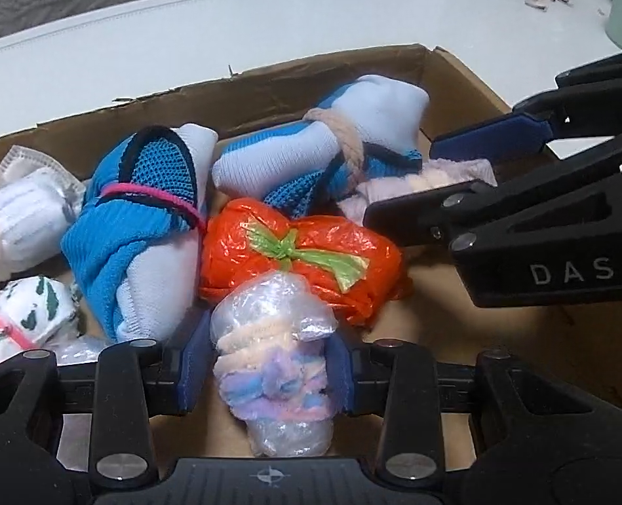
Of the point at (349, 464) and the point at (510, 216), is the latter farther from the camera? Answer in JSON.
Answer: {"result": true}
Looking at this photo, would you say the point at (48, 276) is nearer to the camera than the point at (522, 393)? Answer in JSON.
Answer: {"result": false}
Is it the case that the point at (335, 150) lies farther from the camera than the point at (520, 229)? Answer in JSON.
Answer: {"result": true}
what is distance of the point at (436, 201) to the camera
I need it in centimetres. Answer in JSON.
Answer: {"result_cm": 14.9}
